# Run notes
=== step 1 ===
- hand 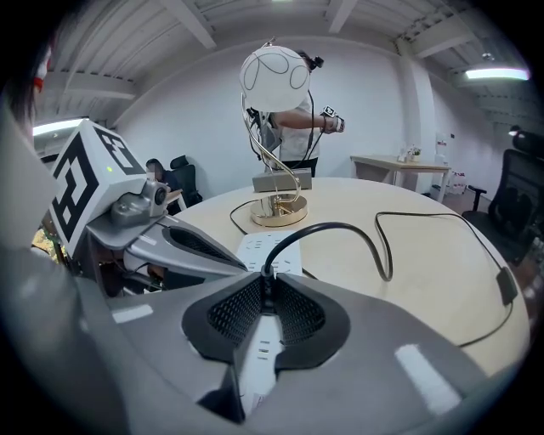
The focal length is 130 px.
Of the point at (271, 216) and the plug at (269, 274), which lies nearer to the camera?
The plug at (269, 274).
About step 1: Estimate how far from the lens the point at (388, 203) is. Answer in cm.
27.7 centimeters.
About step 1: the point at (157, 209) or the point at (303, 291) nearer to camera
The point at (303, 291).
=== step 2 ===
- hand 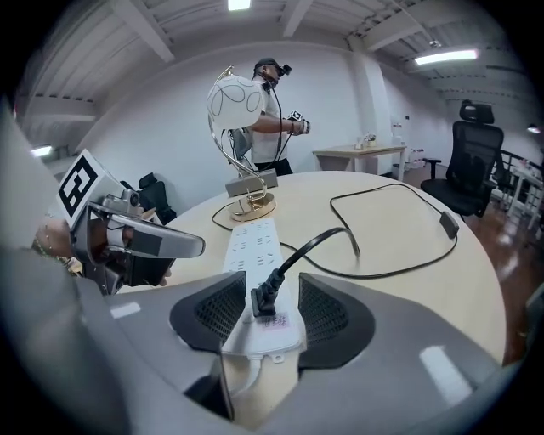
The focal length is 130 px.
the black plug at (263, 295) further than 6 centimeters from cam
Yep.
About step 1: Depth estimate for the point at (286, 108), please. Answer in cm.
20.0 centimeters.
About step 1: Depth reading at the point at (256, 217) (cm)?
29.6 centimeters.
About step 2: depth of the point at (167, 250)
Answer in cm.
10.5 centimeters.
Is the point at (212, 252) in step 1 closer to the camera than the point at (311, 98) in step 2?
Yep.
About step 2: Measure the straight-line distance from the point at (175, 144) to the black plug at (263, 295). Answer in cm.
209.3 centimeters.
